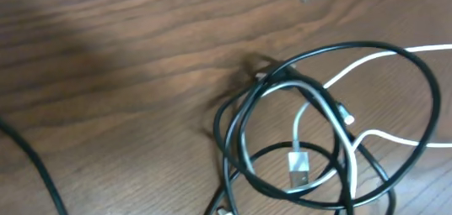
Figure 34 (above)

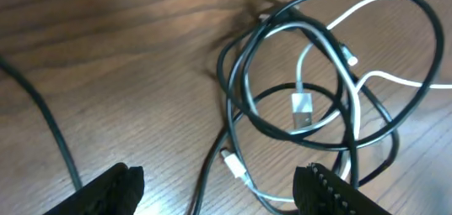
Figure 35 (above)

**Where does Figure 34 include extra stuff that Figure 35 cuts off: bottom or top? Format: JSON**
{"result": "top"}

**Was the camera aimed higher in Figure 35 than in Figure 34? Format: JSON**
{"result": "no"}

